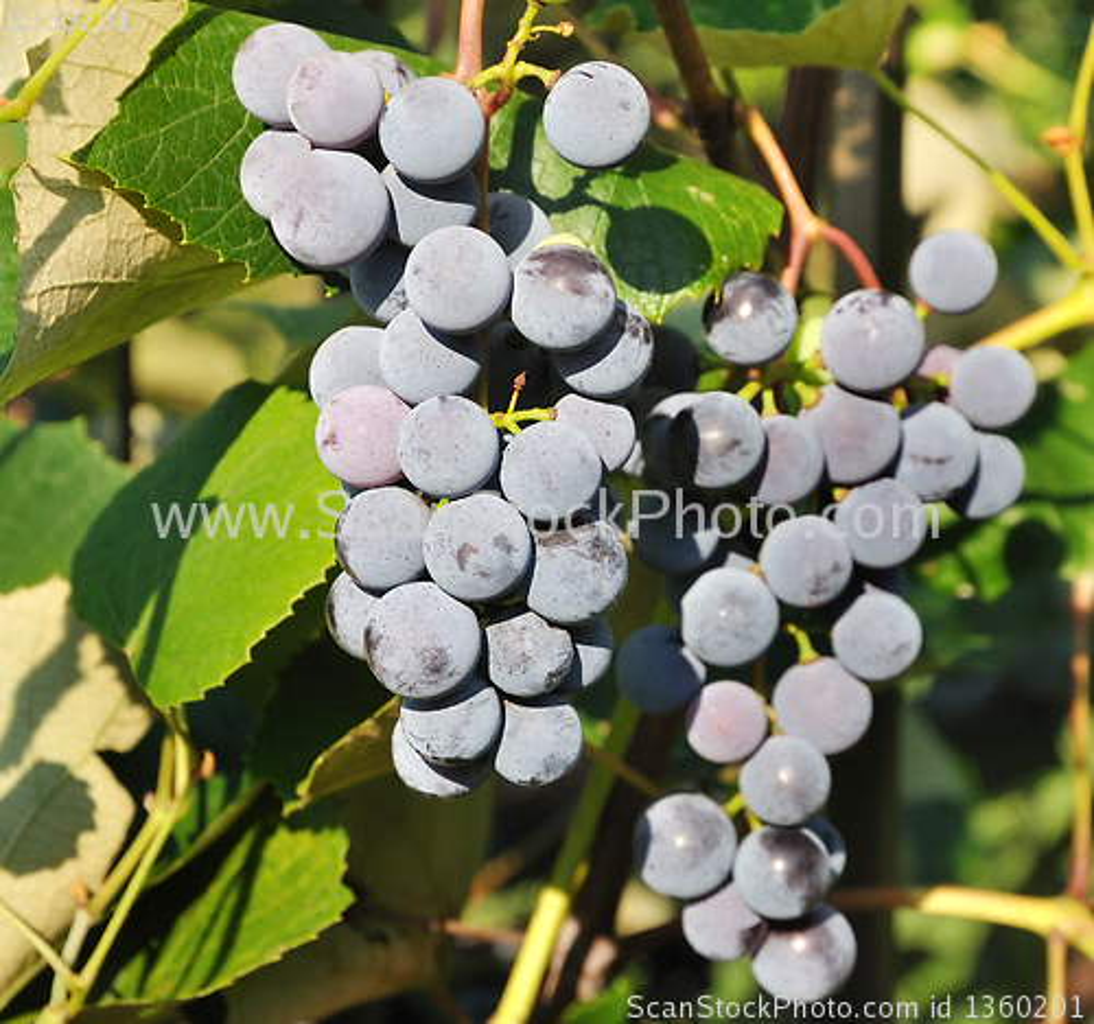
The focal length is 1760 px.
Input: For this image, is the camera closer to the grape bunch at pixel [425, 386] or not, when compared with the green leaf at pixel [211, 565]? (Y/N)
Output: Y
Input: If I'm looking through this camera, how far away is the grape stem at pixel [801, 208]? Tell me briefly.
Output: Around 33.6 cm.
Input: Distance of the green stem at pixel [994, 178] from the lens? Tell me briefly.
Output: Looks like 36.9 cm.
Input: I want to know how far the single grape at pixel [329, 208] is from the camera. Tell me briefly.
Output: About 27.3 cm.
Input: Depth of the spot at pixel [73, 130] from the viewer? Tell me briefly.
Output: Around 30.2 cm.
